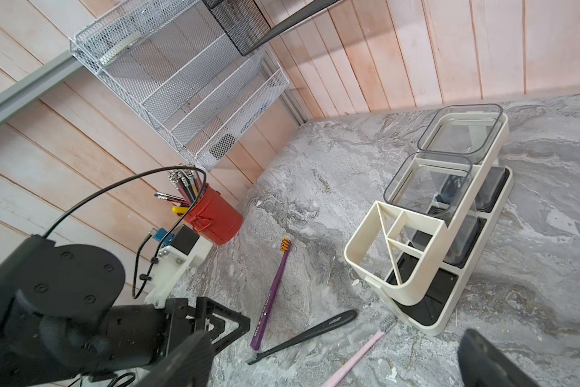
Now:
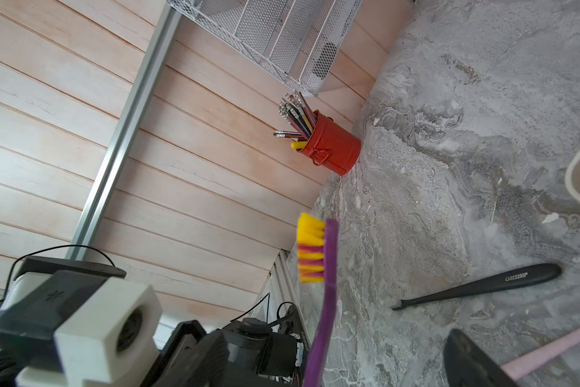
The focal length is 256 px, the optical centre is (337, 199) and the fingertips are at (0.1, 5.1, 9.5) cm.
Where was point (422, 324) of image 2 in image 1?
[271, 371]
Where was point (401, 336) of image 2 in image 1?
out of view
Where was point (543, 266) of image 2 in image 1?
[348, 312]
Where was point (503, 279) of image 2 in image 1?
[327, 324]
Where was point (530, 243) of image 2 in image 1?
[344, 299]
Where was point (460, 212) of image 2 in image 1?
[309, 279]
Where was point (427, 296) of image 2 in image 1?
[277, 346]
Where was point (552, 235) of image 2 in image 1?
[355, 293]
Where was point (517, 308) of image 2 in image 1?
[333, 343]
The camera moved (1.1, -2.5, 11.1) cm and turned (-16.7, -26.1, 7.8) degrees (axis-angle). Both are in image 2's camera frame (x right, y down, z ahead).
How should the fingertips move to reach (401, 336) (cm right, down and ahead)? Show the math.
Match in image 1: out of view, so can't triangulate
Depth: about 31.8 cm
Right of the camera: about 8.1 cm
Down from the camera: about 15.8 cm
Offset = (right, down, depth) - fingertips = (8.1, 15.8, 31.8) - (0.1, 5.1, 9.5) = (8.0, 10.7, 22.3) cm
Between the fingers? no
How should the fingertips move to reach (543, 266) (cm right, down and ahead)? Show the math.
Match in image 1: (348, 312)
Lens distortion: small
Corrected for the turn = (348, 312) rotated by (16.7, 26.1, -7.8) degrees = (482, 229)
Disparity in x = 482 - 543 = -61 px
Pixels from centre = 482 - 337 = 145 px
Depth = (focal length * move right - pixels from centre * move ahead) / disparity = (256 * 1.1 - 145 * 11.1) / (-61) = (281.6 - 1609.5) / (-61) = -1327.9 / (-61) = 21.8 cm
Right of the camera: about 17.7 cm
Down from the camera: about 5.3 cm
Offset = (right, down, depth) - fingertips = (17.7, 5.3, 21.8) - (0.1, 5.1, 9.5) = (17.6, 0.2, 12.3) cm
Between the fingers? no
